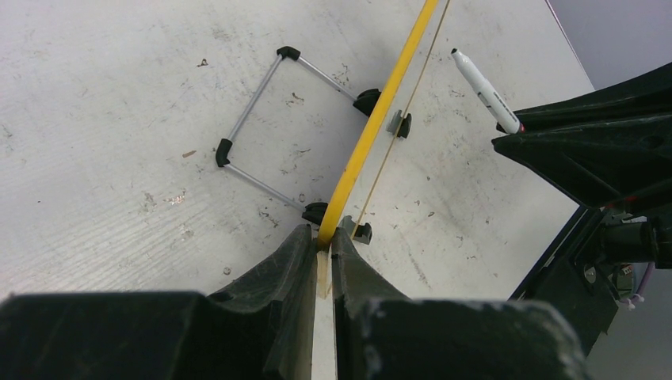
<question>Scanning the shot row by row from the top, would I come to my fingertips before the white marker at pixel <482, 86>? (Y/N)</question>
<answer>N</answer>
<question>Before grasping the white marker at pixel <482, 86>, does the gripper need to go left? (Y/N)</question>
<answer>N</answer>
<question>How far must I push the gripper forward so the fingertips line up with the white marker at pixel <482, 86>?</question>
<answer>Around 98 mm</answer>
